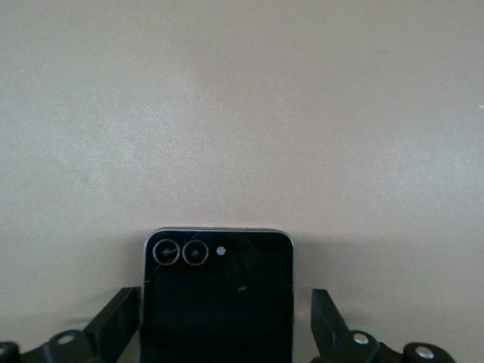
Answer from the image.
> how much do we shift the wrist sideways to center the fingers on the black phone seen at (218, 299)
0.2 cm to the left
